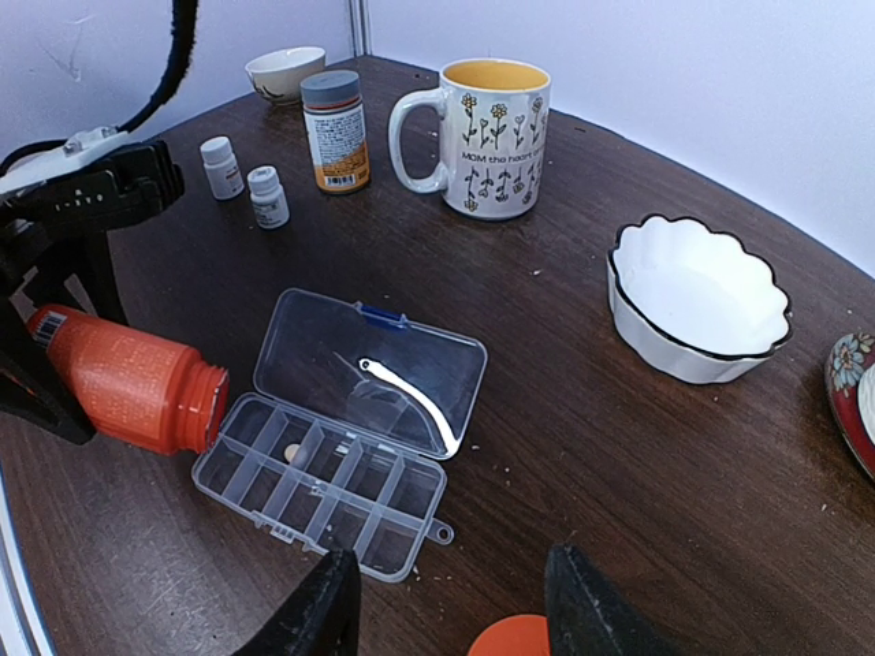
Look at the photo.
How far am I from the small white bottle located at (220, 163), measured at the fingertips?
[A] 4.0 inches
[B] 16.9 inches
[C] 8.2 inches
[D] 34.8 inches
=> [B] 16.9 inches
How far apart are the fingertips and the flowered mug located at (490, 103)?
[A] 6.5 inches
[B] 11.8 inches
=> [B] 11.8 inches
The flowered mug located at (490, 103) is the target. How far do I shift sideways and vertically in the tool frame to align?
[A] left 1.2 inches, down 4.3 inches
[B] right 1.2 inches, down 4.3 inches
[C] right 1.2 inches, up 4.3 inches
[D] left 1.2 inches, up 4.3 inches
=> [C] right 1.2 inches, up 4.3 inches
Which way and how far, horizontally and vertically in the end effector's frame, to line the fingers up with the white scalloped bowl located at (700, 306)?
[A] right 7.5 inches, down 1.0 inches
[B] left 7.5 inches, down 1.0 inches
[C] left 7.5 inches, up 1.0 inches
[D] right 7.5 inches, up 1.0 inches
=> [A] right 7.5 inches, down 1.0 inches
